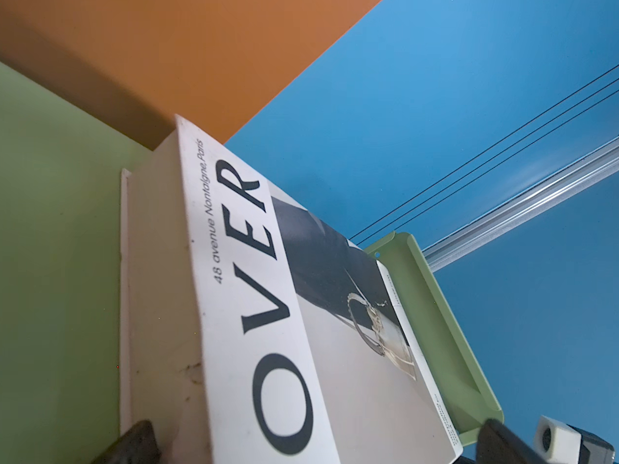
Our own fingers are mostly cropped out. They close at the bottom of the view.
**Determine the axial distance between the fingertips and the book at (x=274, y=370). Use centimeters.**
2.9 cm

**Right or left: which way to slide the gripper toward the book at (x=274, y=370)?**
left

